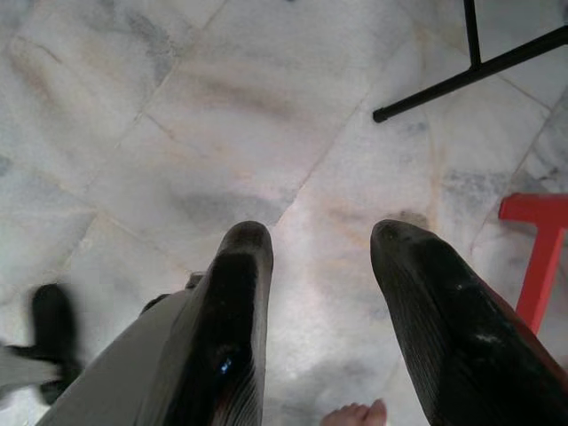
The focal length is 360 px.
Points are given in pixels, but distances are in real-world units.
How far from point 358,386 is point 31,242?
25.05 inches

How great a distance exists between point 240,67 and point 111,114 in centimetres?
25.4

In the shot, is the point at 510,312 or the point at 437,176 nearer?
the point at 510,312

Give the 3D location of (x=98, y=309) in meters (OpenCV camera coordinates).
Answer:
(-0.325, 0.175, 0.626)

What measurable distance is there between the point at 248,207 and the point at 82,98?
365mm

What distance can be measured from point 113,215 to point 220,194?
195mm

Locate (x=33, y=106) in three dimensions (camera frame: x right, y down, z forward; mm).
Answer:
(-459, -189, 652)

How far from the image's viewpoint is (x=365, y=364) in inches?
25.50

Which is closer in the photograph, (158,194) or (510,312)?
(510,312)

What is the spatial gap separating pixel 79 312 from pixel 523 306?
73.1cm

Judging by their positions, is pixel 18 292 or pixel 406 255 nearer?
pixel 406 255

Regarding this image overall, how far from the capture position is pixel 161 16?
0.672m

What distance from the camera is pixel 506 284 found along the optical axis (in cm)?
67.0

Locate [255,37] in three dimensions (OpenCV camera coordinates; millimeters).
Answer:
(-55, -325, 677)

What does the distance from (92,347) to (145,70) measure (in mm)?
506

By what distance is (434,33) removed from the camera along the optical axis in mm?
697

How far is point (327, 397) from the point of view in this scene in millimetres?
640

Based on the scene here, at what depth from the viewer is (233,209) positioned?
65.0 centimetres

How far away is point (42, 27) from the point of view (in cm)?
66.4

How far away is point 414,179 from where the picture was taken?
0.672 m

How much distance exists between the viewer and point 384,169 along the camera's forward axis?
2.197 ft
